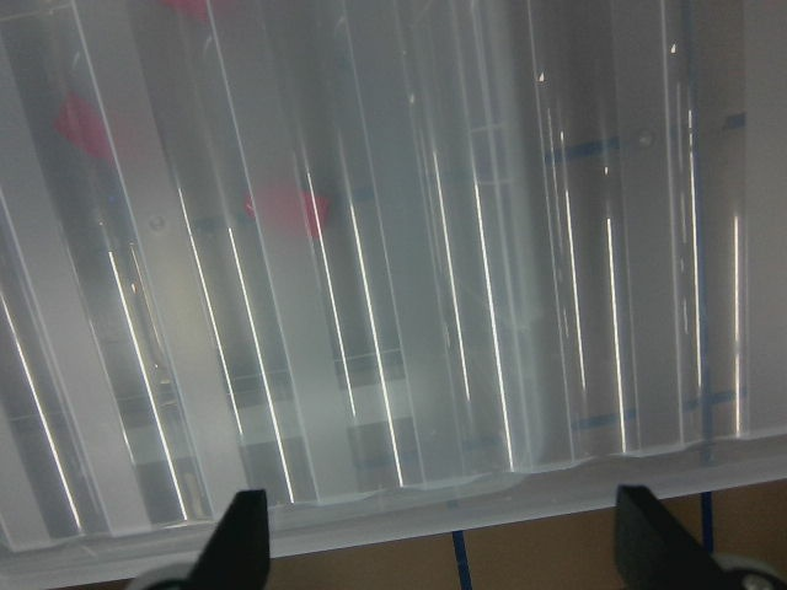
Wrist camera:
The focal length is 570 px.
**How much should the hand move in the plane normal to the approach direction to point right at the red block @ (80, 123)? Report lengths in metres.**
0.167 metres left / 0.131 metres up

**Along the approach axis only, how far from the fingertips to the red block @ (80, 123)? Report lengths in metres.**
0.131 metres

